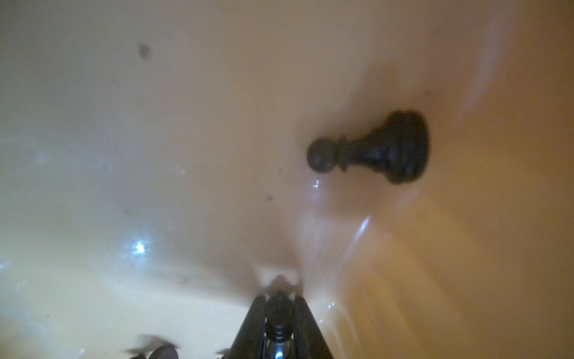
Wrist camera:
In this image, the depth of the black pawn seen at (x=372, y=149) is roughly 5 centimetres.
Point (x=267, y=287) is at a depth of 9 centimetres.
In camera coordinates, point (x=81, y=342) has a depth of 10 centimetres.
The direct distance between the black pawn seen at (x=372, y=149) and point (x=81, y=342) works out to 16 centimetres.
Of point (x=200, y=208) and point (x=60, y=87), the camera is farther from point (x=200, y=208).
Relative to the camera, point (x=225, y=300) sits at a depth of 9 centimetres.
